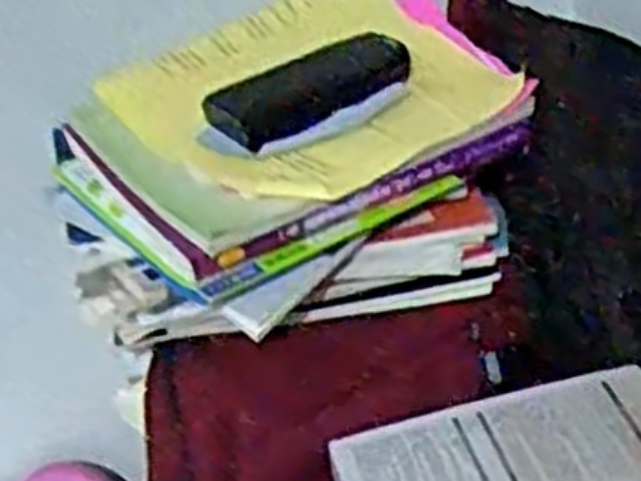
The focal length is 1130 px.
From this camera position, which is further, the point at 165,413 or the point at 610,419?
the point at 165,413

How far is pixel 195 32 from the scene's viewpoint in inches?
34.95

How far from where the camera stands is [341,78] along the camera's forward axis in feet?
2.980

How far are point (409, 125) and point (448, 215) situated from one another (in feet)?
0.245

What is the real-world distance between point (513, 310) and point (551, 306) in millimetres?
30

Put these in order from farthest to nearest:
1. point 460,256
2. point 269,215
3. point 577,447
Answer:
point 460,256 → point 269,215 → point 577,447

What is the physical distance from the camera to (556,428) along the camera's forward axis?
0.535m

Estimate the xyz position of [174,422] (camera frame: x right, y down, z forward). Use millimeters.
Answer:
(-106, 135, 866)

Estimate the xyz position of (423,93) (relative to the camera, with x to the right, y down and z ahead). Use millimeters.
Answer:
(81, -115, 904)

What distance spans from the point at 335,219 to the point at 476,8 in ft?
0.847

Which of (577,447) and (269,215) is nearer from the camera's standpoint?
(577,447)

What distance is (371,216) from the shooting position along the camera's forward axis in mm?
858

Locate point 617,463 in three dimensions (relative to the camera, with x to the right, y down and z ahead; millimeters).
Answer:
(138, 104, 511)

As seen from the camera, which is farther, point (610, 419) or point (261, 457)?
point (261, 457)

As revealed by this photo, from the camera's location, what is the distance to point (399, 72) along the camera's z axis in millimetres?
915

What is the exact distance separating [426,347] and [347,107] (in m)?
0.195

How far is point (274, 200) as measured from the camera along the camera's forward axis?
821mm

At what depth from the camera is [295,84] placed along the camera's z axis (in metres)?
0.908

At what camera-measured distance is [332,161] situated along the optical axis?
85.7 cm

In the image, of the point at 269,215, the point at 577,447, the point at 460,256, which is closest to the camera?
the point at 577,447

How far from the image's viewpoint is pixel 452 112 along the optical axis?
89.3 cm

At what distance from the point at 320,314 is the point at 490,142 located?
0.621ft

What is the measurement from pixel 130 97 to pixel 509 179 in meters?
0.288
